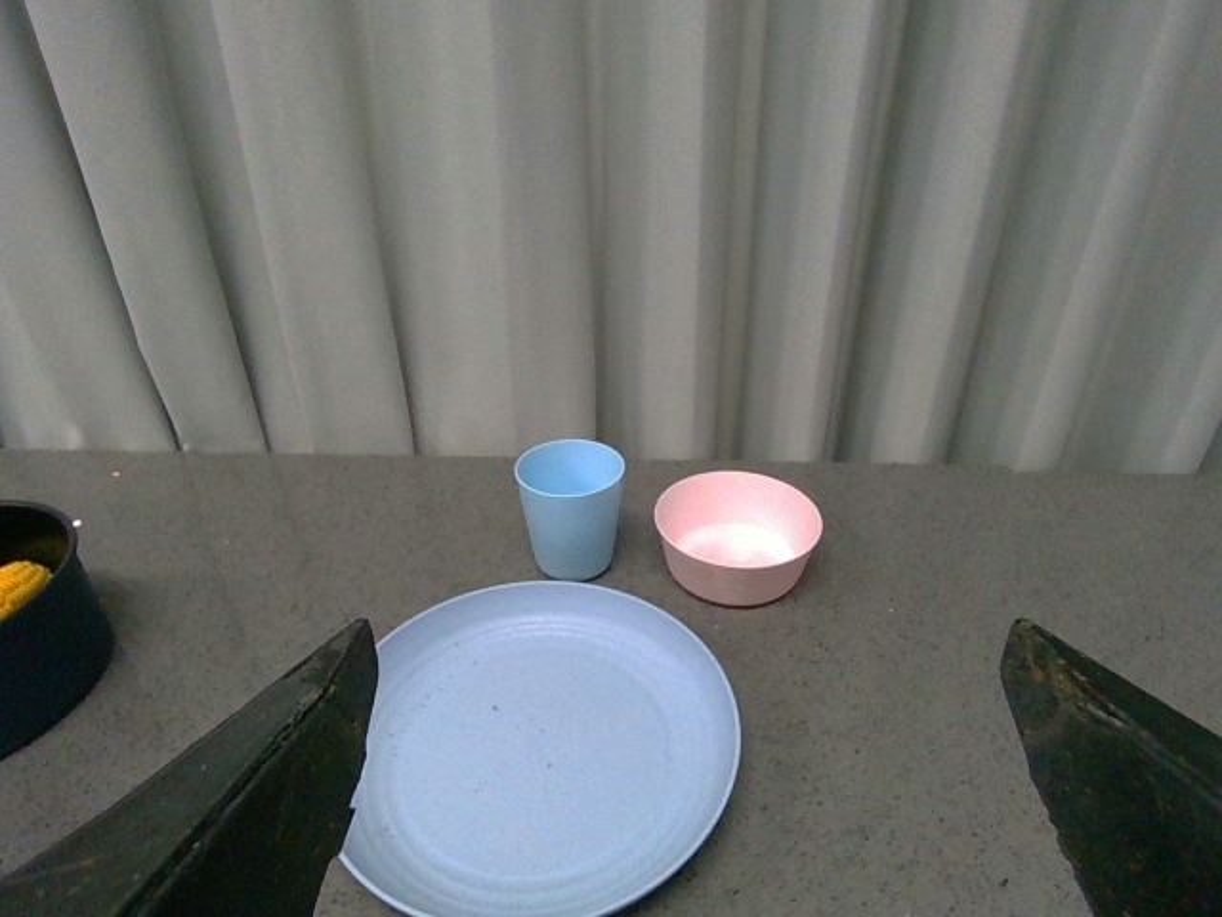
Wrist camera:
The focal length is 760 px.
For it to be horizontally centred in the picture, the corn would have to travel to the right.
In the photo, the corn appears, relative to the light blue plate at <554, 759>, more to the left.
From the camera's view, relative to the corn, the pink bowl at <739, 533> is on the right.
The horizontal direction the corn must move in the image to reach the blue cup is right.
